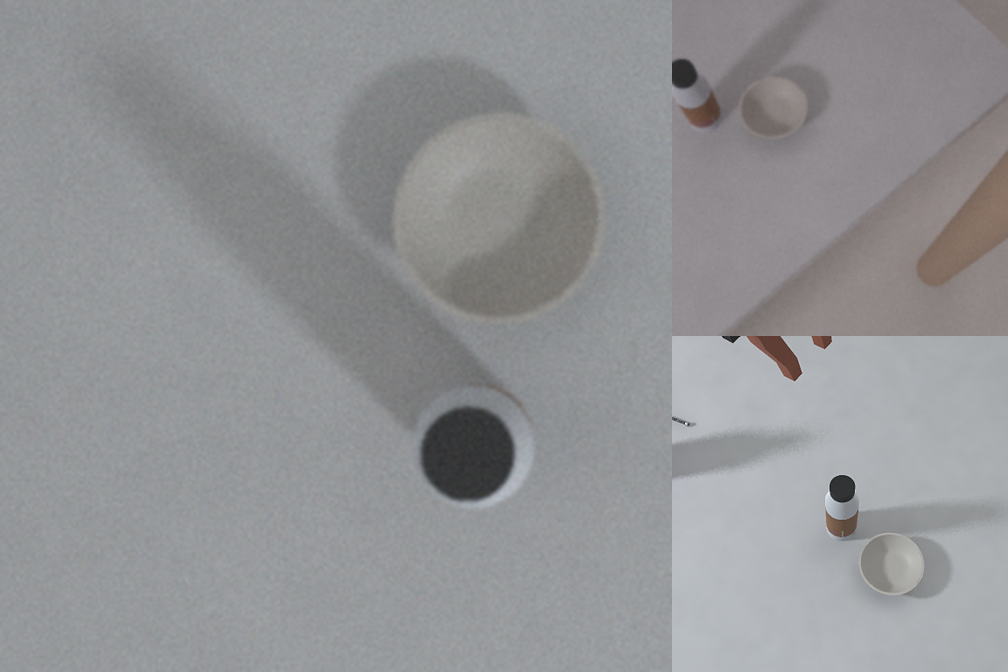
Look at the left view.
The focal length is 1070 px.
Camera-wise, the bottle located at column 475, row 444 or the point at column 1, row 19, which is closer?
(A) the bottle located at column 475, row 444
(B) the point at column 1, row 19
(A)
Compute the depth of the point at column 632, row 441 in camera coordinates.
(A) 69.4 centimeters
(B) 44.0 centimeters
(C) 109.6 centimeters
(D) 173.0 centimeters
(B)
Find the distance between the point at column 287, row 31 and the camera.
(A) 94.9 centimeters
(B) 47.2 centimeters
(B)
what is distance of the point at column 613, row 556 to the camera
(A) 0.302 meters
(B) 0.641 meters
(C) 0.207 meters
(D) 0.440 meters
(D)
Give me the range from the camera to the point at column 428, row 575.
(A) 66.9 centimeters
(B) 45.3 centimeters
(B)
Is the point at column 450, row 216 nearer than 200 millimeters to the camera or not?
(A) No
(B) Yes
(A)
